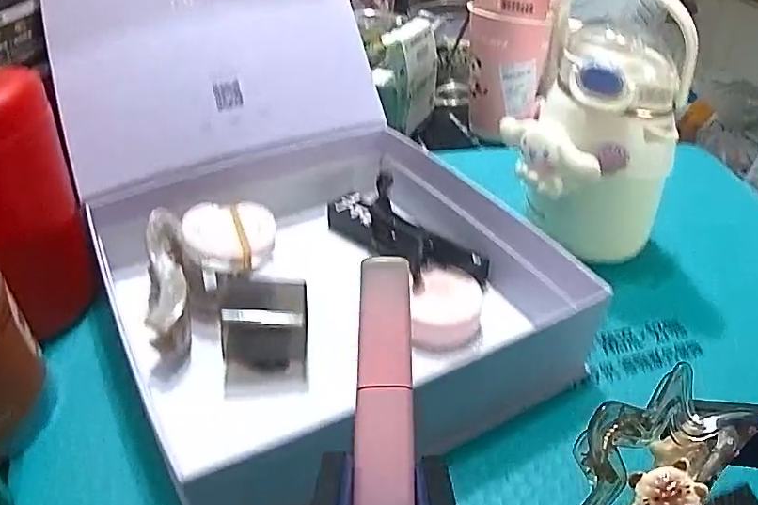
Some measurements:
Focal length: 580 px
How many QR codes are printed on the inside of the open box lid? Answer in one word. One
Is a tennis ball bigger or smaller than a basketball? A tennis ball is smaller than a basketball.
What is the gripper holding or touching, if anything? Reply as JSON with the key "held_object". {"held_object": "long pink tube"}
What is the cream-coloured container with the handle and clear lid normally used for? It is normally used for holding and carrying drinks.
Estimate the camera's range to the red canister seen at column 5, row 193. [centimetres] 24.9 cm
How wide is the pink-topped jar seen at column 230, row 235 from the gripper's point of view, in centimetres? 5.3 cm
